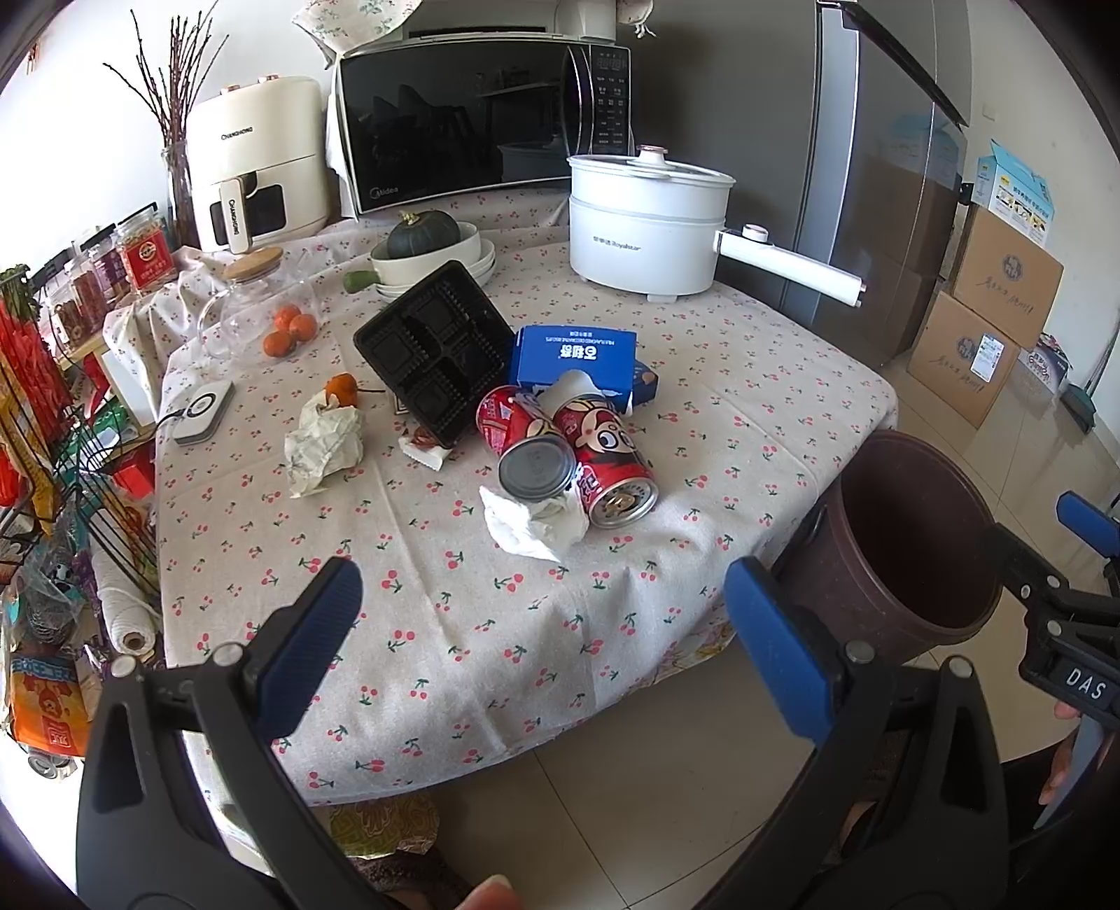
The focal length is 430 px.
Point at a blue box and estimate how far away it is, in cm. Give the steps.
Location: (575, 358)
Edge pixels: (513, 355), (634, 370)
Size in the image = √((634 − 513)² + (370 − 355)²) = 122 px
Physical size ≈ 9.6 cm
Depth = focal length × physical size / size in the image = 430 × 9.6 / 122 = 33.8 cm
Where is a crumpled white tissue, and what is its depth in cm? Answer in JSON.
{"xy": [536, 526], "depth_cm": 26.6}
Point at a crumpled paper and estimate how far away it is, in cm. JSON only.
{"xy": [326, 438], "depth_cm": 29.6}
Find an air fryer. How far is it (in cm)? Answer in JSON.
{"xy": [256, 162], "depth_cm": 43.1}
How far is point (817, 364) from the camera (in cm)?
43.3
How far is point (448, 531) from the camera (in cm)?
28.9
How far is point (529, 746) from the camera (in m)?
0.243
